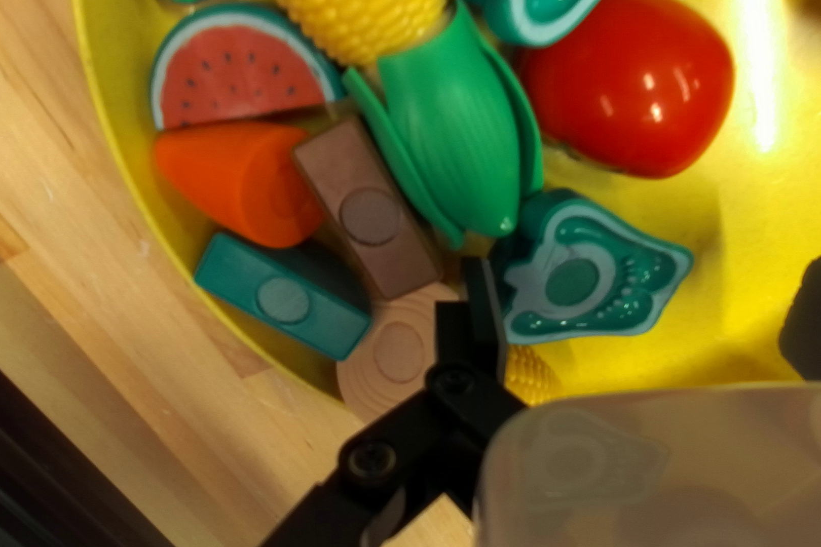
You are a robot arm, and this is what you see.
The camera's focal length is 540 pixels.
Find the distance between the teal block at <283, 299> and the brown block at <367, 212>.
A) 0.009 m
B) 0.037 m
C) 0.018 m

B)

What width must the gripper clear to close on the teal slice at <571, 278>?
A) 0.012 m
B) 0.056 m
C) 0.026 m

B)

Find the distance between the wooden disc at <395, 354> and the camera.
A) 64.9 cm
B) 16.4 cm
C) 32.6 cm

B)

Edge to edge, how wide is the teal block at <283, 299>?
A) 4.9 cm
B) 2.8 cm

B)

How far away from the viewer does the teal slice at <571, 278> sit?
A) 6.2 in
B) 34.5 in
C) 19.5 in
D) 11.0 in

A)

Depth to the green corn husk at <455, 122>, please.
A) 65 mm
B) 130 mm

B)

